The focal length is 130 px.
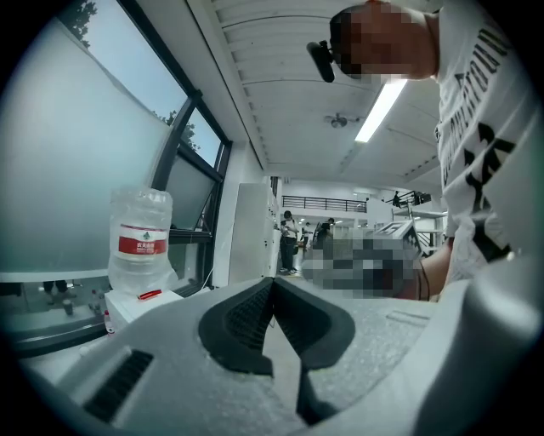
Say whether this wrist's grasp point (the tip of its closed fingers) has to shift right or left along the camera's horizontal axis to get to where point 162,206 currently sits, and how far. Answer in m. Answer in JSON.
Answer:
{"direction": "left", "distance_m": 0.462}

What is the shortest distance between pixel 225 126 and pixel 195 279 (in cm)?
226.8

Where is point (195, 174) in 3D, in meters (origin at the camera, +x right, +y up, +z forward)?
(-0.895, 0.481, 1.335)

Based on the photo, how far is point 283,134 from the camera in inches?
83.84

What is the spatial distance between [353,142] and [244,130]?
1.959 m

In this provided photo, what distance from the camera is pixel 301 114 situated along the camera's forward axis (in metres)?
1.625

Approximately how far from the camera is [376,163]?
2.354m

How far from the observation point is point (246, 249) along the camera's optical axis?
1.640 m

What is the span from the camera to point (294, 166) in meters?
3.125

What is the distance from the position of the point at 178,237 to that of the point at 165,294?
0.780m

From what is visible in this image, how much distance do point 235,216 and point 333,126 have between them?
5.769ft

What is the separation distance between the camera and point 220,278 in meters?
1.594

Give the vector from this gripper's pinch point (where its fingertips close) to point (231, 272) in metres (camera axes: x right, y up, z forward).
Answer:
(-0.545, -0.709, 1.489)

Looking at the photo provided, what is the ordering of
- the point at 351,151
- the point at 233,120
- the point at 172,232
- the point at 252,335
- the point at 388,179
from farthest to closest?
1. the point at 388,179
2. the point at 351,151
3. the point at 233,120
4. the point at 172,232
5. the point at 252,335

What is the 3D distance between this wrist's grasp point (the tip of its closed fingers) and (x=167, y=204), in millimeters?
594

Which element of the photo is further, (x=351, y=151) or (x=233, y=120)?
(x=351, y=151)

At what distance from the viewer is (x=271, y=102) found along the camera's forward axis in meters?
1.477

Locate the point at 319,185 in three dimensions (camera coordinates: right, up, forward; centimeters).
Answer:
(148.2, 96.6, 381.2)

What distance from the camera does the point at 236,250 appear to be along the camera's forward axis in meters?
1.650

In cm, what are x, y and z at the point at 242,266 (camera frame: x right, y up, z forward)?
(-38.1, -66.9, 160.2)

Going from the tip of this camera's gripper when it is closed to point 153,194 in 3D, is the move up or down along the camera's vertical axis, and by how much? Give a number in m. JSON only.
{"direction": "up", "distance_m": 0.139}

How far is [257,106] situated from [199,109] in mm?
834

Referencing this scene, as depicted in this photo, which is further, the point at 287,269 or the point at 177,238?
the point at 287,269

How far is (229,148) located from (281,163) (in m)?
1.517

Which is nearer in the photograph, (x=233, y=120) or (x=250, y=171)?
(x=233, y=120)

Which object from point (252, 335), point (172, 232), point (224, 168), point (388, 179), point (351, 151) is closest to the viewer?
point (252, 335)

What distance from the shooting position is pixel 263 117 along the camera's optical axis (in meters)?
1.755
